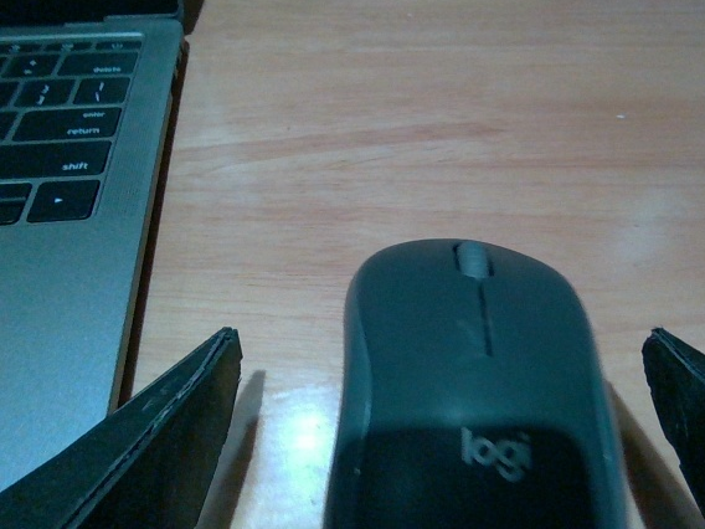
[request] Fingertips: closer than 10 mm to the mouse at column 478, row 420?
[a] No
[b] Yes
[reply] a
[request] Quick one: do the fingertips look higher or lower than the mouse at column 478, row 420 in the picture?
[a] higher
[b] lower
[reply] a
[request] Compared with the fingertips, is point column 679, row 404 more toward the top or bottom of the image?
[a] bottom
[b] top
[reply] a
